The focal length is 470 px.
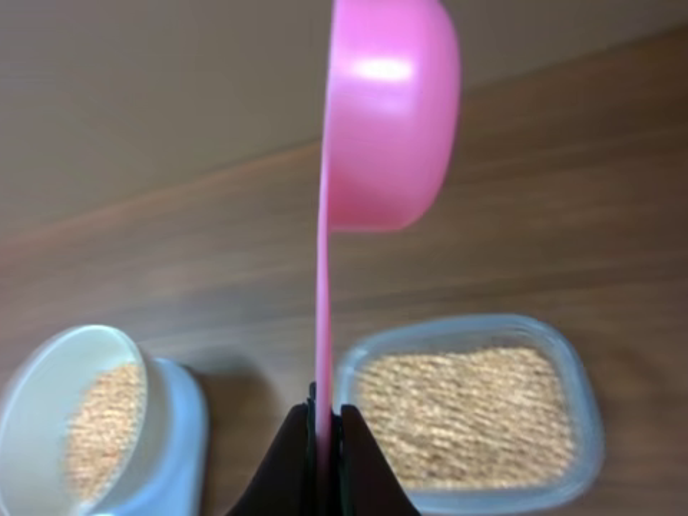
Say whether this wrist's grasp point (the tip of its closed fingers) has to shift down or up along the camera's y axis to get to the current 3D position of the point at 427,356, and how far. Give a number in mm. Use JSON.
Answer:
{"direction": "down", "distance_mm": 39}

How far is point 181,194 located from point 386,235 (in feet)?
1.029

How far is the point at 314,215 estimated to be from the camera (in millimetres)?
521

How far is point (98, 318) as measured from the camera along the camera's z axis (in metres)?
0.574

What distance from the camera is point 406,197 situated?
112 mm

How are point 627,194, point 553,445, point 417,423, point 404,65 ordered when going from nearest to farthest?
point 404,65 → point 553,445 → point 417,423 → point 627,194

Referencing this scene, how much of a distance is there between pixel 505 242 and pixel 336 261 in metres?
0.165

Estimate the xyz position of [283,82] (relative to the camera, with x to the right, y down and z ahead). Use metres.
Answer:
(-0.066, -0.191, 0.501)

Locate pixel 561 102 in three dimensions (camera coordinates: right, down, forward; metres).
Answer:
(0.216, -0.155, 0.469)

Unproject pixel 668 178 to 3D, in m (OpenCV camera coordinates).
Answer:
(0.271, -0.067, 0.395)

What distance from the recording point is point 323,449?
0.254ft

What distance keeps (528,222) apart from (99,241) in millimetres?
561

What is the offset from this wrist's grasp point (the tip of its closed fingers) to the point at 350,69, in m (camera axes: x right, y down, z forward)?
(0.005, -0.076, 0.007)

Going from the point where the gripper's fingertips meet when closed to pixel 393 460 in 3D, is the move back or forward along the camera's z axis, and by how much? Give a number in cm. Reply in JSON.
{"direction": "forward", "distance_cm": 22.3}

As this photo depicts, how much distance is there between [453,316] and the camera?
40.8 centimetres

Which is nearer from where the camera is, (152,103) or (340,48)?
(340,48)

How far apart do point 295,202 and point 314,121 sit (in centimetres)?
10.2

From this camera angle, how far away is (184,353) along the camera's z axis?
497 mm

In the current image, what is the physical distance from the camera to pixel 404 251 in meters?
0.456

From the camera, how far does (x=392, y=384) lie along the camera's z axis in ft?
1.137

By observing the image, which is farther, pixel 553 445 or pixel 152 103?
pixel 152 103

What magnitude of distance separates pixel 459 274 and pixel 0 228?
72.9cm

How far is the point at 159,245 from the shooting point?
0.595m

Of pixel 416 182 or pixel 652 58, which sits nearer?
pixel 416 182

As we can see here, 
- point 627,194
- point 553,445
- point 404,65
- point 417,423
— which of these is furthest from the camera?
point 627,194

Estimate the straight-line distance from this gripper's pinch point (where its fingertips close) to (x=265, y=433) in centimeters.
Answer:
35.5

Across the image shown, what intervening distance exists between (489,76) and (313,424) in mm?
507
